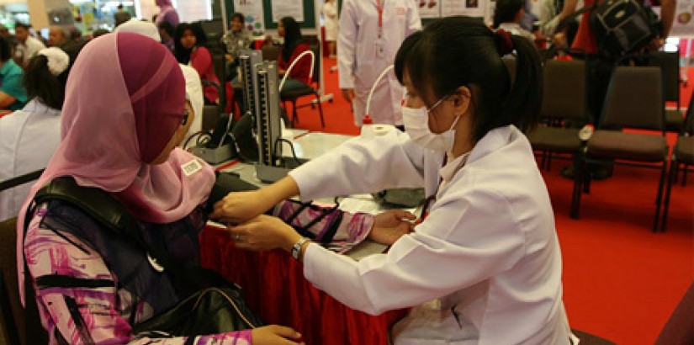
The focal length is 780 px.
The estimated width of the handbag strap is 0.04 metres.
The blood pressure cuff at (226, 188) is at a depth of 1.64 metres.
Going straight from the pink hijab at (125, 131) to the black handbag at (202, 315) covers 0.35 metres.
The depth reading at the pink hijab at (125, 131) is 1.26 metres.
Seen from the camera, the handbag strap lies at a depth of 1.27 metres.
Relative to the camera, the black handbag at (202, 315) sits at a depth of 1.35 metres.
